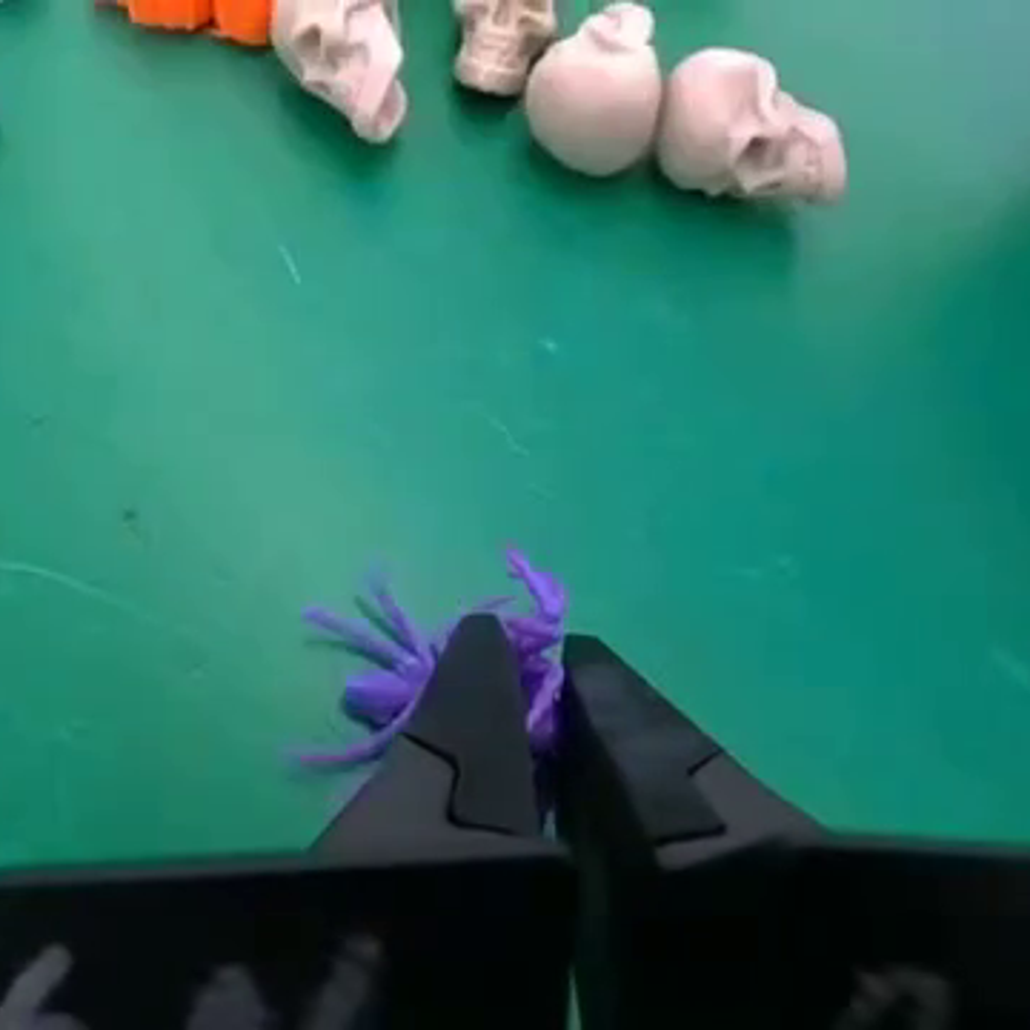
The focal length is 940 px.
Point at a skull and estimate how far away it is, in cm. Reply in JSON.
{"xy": [753, 147], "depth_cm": 14.9}
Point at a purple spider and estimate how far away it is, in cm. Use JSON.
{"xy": [384, 688], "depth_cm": 11.4}
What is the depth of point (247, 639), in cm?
11.7
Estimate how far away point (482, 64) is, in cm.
15.6
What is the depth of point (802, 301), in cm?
15.4
